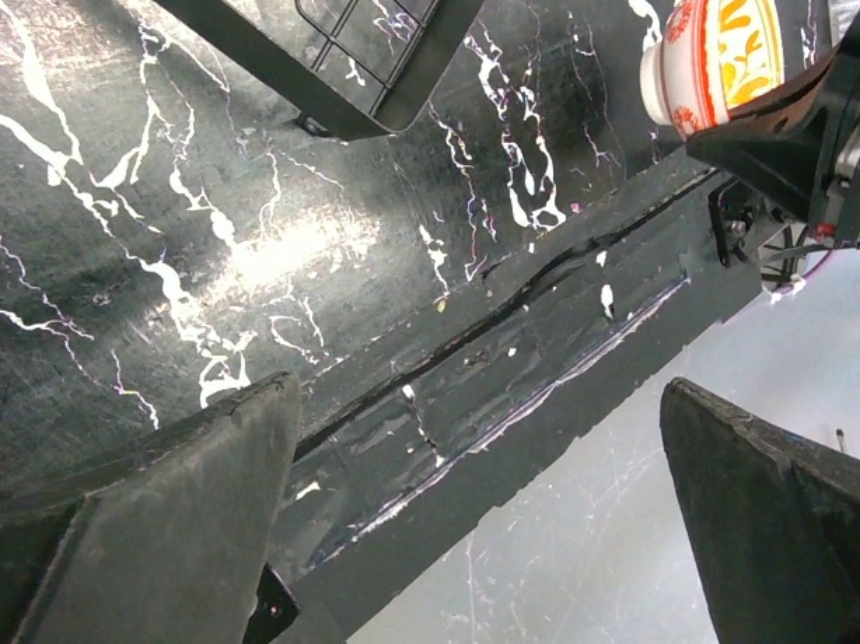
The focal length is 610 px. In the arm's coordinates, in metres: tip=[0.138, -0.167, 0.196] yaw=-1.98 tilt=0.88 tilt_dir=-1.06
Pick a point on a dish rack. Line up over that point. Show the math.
Dish rack: at (430, 20)
Spot straight below the gripper: (257, 283)
Offset right in the picture ≈ 0.080 m
Offset up in the picture ≈ 0.124 m
Picture right, in the arm's axes = (cos(yaw), sin(yaw)) = (cos(-1.98), sin(-1.98)) = (-0.398, -0.917)
Picture up, in the arm's axes = (-sin(yaw), cos(yaw)) = (0.917, -0.398)
Move = offset right × picture right + offset up × picture up = 0.080 × (-0.398, -0.917) + 0.124 × (0.917, -0.398) = (0.082, -0.123) m
New position = tip + move = (0.138, -0.167) + (0.082, -0.123) = (0.220, -0.290) m
Distance to move = √(0.082² + (-0.123)²) = 0.148 m
Lined up already (within 0.02 m)? 0.148 ≥ 0.02, so no
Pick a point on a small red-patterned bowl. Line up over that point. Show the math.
Small red-patterned bowl: at (710, 69)
Spot straight below the gripper: (257, 283)
Offset right in the picture ≈ 0.207 m
Offset up in the picture ≈ 0.106 m
Picture right, in the arm's axes = (cos(yaw), sin(yaw)) = (cos(-1.98), sin(-1.98)) = (-0.398, -0.917)
Picture up, in the arm's axes = (-sin(yaw), cos(yaw)) = (0.917, -0.398)
Move = offset right × picture right + offset up × picture up = 0.207 × (-0.398, -0.917) + 0.106 × (0.917, -0.398) = (0.015, -0.232) m
New position = tip + move = (0.138, -0.167) + (0.015, -0.232) = (0.153, -0.399) m
Distance to move = √(0.015² + (-0.232)²) = 0.232 m
Lined up already (within 0.02 m)? 0.232 ≥ 0.02, so no
